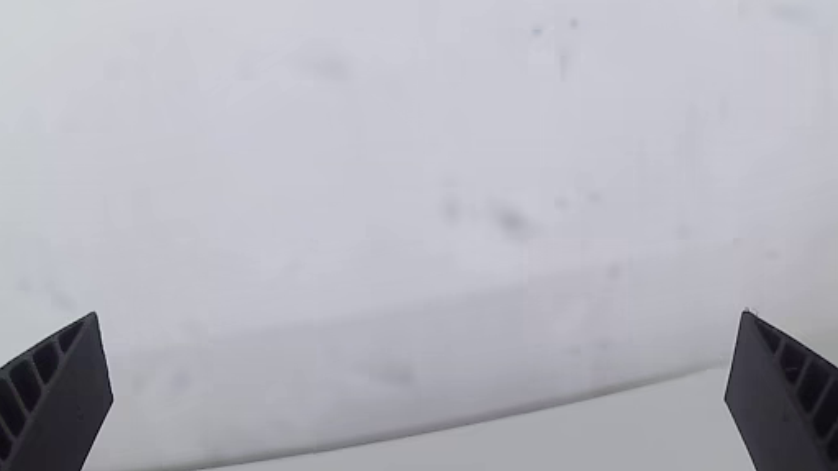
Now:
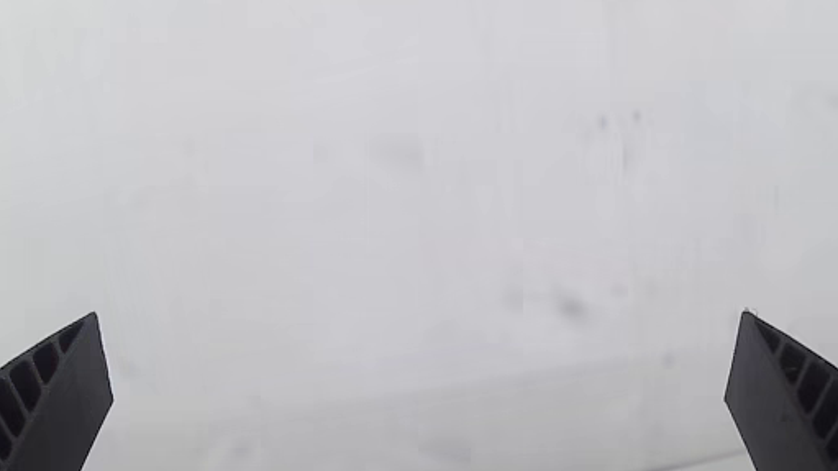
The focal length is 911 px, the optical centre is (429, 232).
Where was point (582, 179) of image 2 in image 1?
[519, 91]
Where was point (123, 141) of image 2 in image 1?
[52, 74]
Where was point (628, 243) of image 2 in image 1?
[569, 155]
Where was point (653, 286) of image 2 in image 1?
[596, 198]
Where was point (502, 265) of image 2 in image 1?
[439, 180]
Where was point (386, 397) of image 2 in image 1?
[326, 320]
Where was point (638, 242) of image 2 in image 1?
[579, 153]
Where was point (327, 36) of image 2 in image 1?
out of view
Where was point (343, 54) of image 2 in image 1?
out of view
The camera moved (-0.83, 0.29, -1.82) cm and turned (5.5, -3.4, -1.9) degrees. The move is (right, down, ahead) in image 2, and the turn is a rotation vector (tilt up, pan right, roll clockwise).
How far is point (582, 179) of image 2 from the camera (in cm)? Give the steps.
Same point in image 1: (519, 91)
Lens distortion: small
Corrected for the turn = (519, 91) rotated by (-5.5, 3.4, 1.9) degrees = (576, 183)
Parallax in x = 576 − 582 = -6 px, too small to triangulate
Depth ≈ 75.6 cm
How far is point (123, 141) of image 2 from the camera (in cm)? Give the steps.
Same point in image 1: (52, 74)
Lens distortion: too large to triangulate
Depth ≈ 73.4 cm
